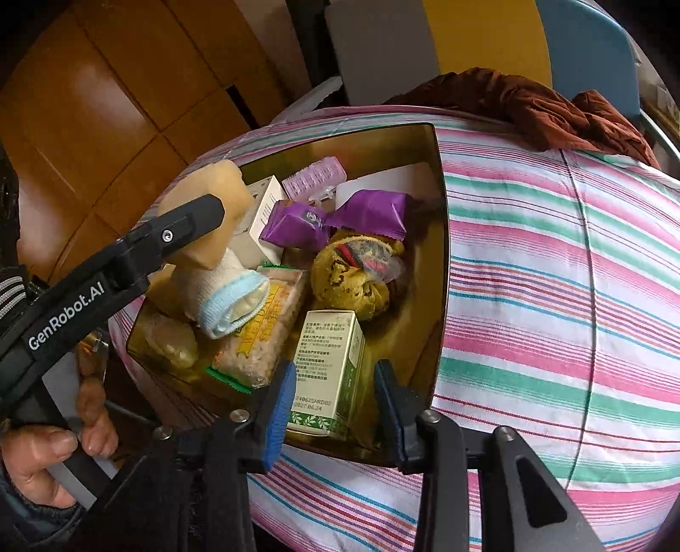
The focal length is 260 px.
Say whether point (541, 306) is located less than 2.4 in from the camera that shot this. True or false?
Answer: False
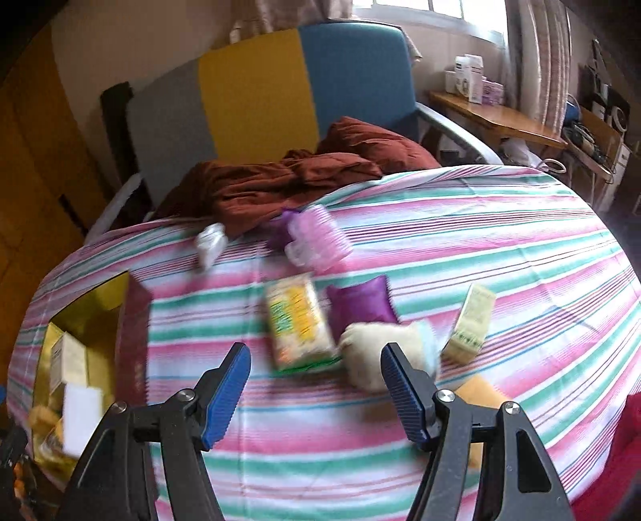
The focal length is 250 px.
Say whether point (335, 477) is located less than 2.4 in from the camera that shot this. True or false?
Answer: False
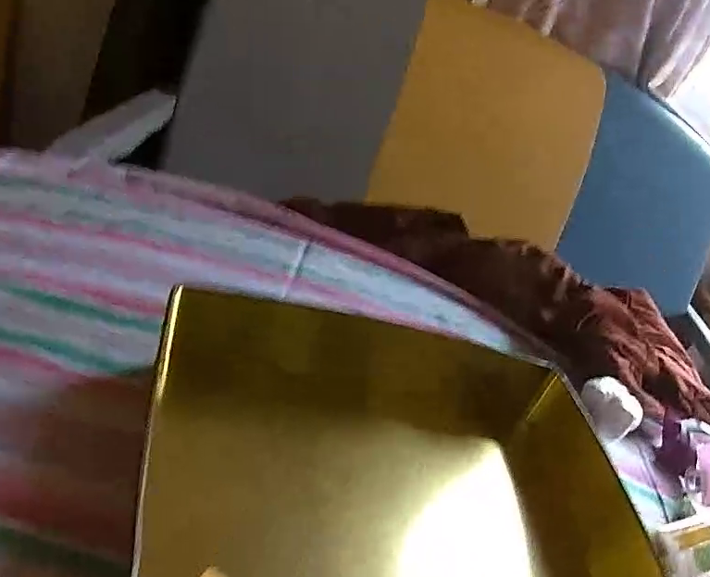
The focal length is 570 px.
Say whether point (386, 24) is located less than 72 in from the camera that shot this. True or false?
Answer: True
